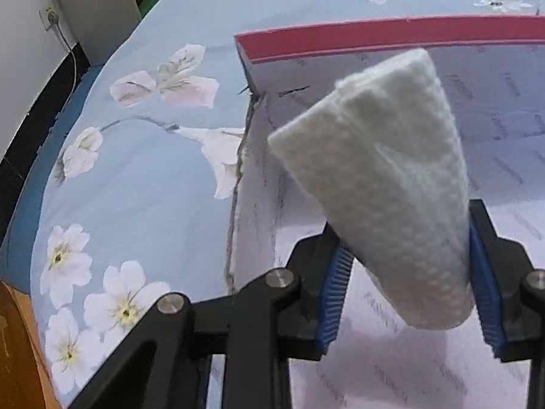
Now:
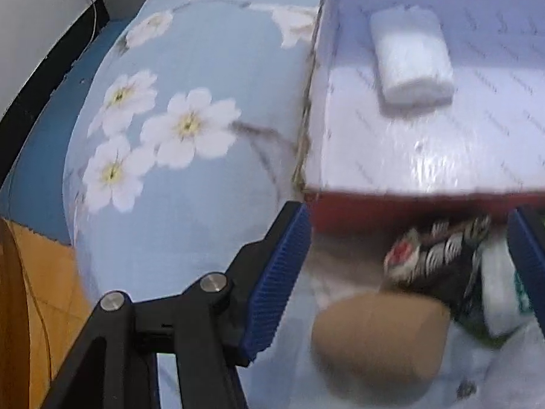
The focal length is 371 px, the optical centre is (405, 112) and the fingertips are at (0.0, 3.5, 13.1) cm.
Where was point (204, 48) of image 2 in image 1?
[131, 198]
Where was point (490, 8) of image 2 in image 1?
[483, 113]
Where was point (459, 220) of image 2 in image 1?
out of view
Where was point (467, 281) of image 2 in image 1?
out of view
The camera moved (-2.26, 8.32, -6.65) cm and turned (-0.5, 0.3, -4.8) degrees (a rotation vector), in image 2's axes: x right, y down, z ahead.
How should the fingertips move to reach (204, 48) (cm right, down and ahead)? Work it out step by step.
Same point in image 1: (131, 198)
Lens distortion: too large to triangulate
Estimated depth ≈ 24.2 cm
Right of the camera ≈ -14.8 cm
Down from the camera ≈ -4.7 cm
Offset = (right, down, depth) − fingertips = (-14.8, -4.7, 24.2) − (0.0, 3.5, 13.1) = (-14.8, -8.2, 11.1) cm
Between the fingers? no
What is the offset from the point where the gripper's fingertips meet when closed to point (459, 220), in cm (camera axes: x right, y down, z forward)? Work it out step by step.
Same point in image 1: out of view, so can't triangulate
Estimated depth ≈ 14.8 cm
Right of the camera = (x − centre x) × depth ÷ focal length = (459 − 405) × 14.8 ÷ 371 = 2.2 cm
Down from the camera = (y − centre y) × depth ÷ focal length = (220 − 112) × 14.8 ÷ 371 = 4.3 cm
Offset = (right, down, depth) − fingertips = (2.2, 4.3, 14.8) − (0.0, 3.5, 13.1) = (2.2, 0.8, 1.7) cm
Between the fingers? maybe
